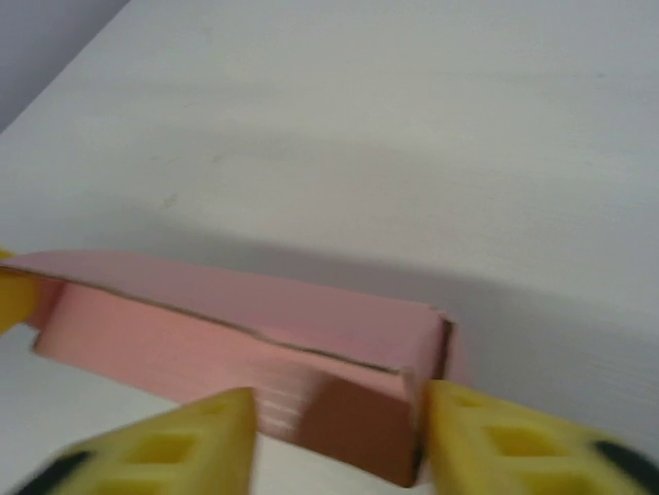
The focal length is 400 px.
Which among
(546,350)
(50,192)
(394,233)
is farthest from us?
(50,192)

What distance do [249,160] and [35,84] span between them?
42.0 cm

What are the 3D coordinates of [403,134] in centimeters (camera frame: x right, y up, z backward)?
(5.0, 7.9, -28.1)

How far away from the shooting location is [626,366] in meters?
0.17

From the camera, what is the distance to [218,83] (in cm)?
39.1

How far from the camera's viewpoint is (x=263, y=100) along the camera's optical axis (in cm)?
35.4

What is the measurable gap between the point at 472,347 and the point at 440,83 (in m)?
0.20

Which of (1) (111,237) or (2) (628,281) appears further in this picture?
(1) (111,237)

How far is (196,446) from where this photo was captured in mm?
67

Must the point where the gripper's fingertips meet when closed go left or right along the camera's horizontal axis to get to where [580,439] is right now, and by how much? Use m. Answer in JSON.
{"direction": "right", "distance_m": 0.040}

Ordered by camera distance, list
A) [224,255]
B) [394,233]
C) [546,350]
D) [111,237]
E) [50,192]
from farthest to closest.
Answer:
[50,192]
[111,237]
[224,255]
[394,233]
[546,350]

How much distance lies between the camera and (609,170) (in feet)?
0.72

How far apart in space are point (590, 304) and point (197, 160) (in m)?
0.30

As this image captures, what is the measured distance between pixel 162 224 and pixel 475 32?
28.7 centimetres

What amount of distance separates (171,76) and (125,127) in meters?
0.08

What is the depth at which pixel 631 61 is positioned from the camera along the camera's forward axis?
25.2 cm

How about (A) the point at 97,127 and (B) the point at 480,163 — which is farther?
(A) the point at 97,127

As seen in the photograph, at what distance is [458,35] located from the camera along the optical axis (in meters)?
0.32

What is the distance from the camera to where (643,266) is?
7.48 inches

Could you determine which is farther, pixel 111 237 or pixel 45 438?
pixel 111 237

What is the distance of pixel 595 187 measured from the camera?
0.22 m

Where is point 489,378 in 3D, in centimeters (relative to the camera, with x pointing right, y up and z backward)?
(7.4, -6.1, -18.6)

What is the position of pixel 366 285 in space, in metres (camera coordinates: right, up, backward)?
(0.020, -0.022, -0.231)

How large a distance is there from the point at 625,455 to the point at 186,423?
0.07 m

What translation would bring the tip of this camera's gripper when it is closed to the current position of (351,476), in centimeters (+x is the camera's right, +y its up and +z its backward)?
(0.8, -7.0, -8.9)

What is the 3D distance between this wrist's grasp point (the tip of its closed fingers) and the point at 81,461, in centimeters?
5.1

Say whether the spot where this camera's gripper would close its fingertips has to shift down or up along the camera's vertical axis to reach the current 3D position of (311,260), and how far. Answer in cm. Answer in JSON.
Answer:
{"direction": "up", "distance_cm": 2.7}
